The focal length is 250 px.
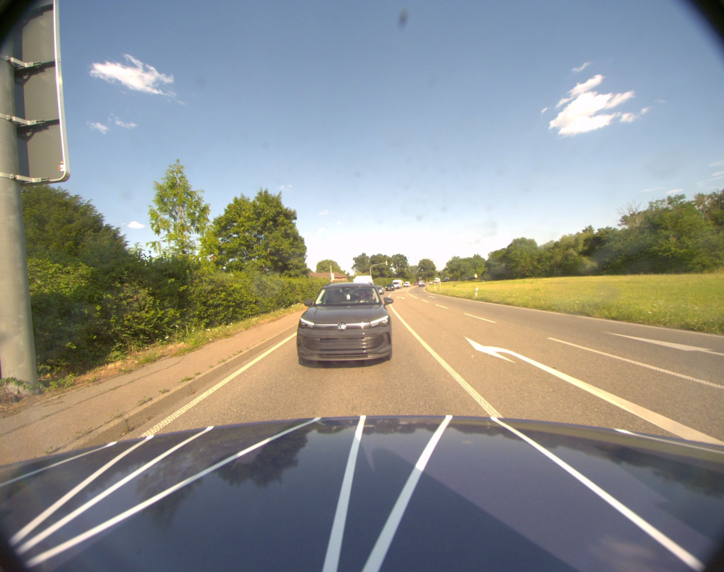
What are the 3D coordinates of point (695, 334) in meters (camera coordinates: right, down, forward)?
(8.74, 1.20, 6.69)

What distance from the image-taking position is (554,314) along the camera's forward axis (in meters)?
11.7

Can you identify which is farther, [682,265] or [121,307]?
[682,265]

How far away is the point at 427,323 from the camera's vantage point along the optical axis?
10686 millimetres

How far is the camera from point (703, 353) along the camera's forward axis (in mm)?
5177

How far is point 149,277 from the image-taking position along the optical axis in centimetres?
706

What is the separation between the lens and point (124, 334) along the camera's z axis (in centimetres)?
555

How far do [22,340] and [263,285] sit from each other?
10366 millimetres

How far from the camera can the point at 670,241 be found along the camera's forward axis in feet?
138

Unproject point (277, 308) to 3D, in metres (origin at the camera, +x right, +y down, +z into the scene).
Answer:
(-5.05, 1.16, 14.91)

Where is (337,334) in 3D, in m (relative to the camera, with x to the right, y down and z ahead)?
(-0.44, 0.77, 4.34)

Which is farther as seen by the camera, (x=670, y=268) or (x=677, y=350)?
(x=670, y=268)

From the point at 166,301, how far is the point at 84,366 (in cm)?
229

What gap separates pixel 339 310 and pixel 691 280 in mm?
30546

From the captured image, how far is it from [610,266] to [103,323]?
297ft

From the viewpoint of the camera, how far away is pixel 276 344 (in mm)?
7427

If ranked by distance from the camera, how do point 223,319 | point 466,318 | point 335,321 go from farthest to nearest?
point 466,318 → point 223,319 → point 335,321

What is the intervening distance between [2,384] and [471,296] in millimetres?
24938

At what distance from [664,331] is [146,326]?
13.8 meters

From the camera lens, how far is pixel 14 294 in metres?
3.47

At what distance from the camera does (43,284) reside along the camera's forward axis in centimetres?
471

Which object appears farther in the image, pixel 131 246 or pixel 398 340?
pixel 131 246

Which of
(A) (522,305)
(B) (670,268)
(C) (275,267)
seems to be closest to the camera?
(A) (522,305)
